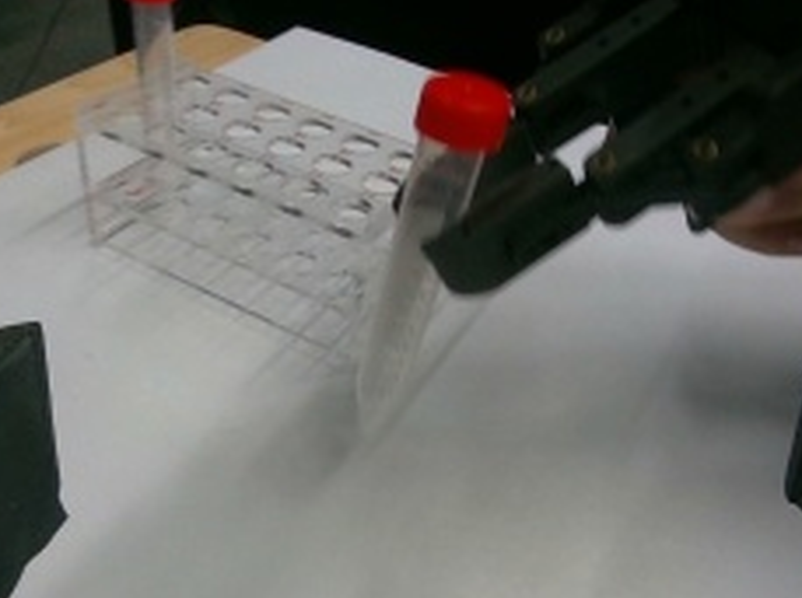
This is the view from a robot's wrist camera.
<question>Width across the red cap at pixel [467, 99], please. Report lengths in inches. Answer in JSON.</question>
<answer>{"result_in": 0.8}</answer>
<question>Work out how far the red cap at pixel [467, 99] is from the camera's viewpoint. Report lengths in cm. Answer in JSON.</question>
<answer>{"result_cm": 17.1}</answer>
